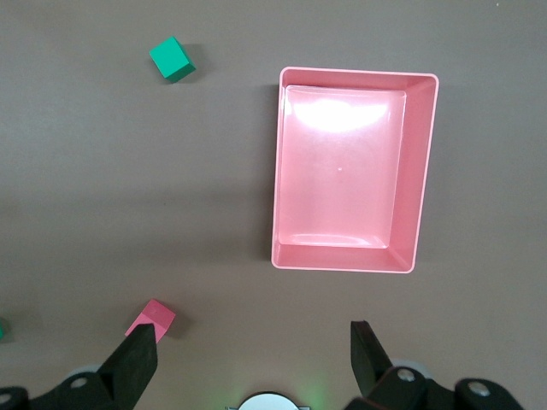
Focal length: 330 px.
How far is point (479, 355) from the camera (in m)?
0.696
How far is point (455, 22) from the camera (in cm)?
57.0
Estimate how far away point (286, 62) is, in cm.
58.6
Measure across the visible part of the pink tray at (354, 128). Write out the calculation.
Physical size: about 32.1 cm
Edges: (349, 270), (359, 71)
Size in the image = sqrt((359 - 349)^2 + (270 - 71)^2) = 199 px
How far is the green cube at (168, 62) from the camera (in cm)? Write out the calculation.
Physical size: about 5.2 cm
Edges: (158, 69), (185, 52)
Size in the image = sqrt((185 - 158)^2 + (69 - 52)^2) = 32 px
Depth = focal length * physical size / size in the image = 330 * 5.2 / 32 = 53.6 cm
